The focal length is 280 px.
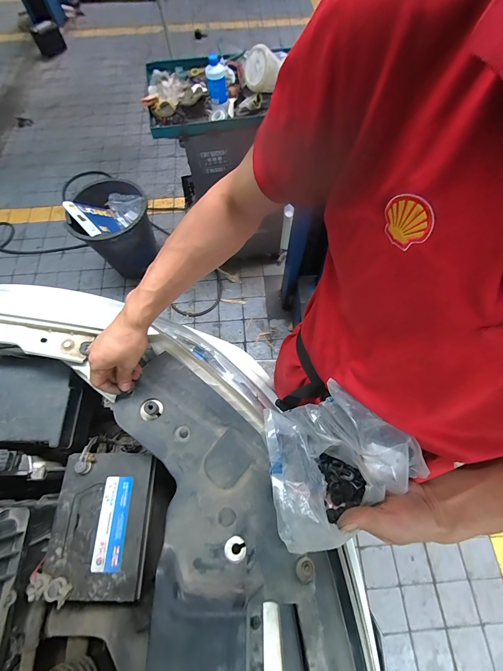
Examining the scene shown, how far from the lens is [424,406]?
0.283m

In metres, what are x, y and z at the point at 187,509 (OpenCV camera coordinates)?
(-0.103, 0.282, 0.455)

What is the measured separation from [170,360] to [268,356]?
1130mm

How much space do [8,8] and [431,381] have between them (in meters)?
2.522

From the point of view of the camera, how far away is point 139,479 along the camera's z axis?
1.707ft

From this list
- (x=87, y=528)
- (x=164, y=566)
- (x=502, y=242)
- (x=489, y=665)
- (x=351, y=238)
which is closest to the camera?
(x=502, y=242)

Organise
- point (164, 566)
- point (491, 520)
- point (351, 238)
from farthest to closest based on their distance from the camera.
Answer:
point (164, 566) → point (491, 520) → point (351, 238)

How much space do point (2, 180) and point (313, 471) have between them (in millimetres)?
2266

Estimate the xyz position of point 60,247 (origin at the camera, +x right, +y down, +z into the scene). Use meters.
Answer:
(-1.139, -0.528, 1.680)

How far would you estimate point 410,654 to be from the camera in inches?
45.56

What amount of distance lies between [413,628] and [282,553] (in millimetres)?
1367

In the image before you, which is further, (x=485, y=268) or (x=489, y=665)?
(x=489, y=665)

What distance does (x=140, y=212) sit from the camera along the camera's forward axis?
4.622 feet

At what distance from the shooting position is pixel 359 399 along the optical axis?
356mm

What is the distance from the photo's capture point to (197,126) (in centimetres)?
96.8

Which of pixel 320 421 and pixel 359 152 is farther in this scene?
pixel 320 421

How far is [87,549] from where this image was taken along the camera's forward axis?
0.476 metres

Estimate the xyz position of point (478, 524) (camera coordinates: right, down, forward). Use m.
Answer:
(0.249, 0.208, 0.309)

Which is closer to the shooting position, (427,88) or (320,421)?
(427,88)

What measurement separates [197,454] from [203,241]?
0.349 meters

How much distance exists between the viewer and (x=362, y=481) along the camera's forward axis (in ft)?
1.073

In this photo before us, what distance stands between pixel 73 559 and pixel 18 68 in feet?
7.923

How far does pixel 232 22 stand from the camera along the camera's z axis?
186.8cm
